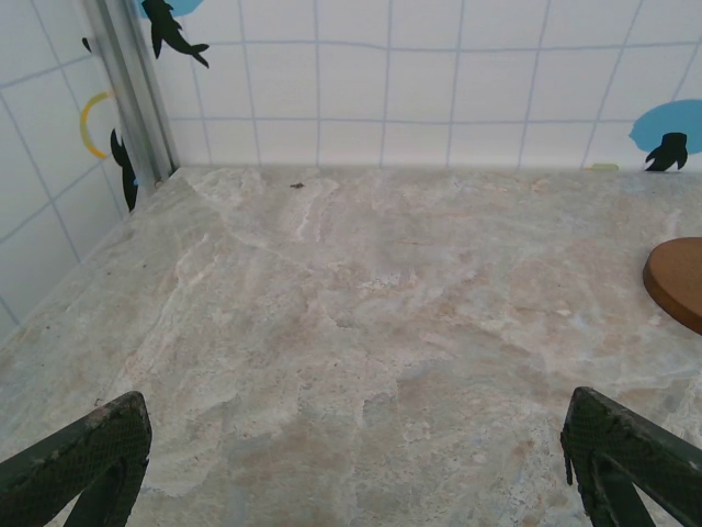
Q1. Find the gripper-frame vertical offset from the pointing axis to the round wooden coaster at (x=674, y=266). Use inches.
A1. down by 2.4 in

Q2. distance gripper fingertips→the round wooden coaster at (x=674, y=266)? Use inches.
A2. approx. 11.5 in

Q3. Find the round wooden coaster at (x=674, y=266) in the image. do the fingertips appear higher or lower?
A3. lower

